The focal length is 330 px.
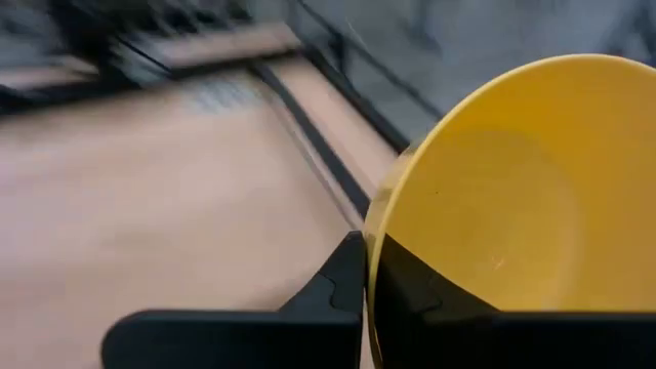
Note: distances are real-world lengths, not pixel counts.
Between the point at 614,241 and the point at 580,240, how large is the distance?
1.1 centimetres

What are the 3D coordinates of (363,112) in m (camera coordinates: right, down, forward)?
(0.055, -0.123, 0.552)

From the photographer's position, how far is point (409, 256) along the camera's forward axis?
0.272 ft

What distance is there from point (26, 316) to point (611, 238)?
286 millimetres

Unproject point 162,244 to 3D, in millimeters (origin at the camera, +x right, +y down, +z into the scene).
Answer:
(-106, 37, 208)

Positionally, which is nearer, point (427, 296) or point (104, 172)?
point (427, 296)

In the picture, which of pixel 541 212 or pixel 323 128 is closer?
pixel 541 212

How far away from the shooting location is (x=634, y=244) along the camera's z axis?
132 mm

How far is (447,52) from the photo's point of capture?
242.7 centimetres

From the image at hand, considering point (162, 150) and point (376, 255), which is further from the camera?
point (162, 150)

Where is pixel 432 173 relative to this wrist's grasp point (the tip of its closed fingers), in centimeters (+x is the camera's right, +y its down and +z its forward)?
(2.7, -2.3, 1.2)

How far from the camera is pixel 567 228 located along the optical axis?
142mm

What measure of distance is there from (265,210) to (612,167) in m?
0.19

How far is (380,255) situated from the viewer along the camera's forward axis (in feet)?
0.28

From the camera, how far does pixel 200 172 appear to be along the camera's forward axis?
9.68 inches

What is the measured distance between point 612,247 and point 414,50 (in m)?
2.60

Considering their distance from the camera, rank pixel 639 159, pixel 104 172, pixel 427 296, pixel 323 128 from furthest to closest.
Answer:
pixel 323 128 > pixel 104 172 > pixel 639 159 > pixel 427 296

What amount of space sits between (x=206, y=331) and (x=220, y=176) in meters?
0.22

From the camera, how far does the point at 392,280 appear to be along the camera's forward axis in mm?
73

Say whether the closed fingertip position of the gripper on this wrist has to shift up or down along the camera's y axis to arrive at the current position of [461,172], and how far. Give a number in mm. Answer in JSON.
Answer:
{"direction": "up", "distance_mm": 24}

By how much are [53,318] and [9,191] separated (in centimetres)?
11.6

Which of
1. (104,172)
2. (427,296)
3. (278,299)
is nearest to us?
(427,296)

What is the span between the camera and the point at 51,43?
360 mm

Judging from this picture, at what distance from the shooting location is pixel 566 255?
0.14 meters

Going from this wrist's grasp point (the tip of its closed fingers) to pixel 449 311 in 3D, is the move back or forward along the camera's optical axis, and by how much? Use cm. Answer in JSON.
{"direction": "back", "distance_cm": 5.2}

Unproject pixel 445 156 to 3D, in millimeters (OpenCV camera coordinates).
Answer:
(42, -11, 122)

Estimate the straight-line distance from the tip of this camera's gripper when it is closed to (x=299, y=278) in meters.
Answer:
0.10
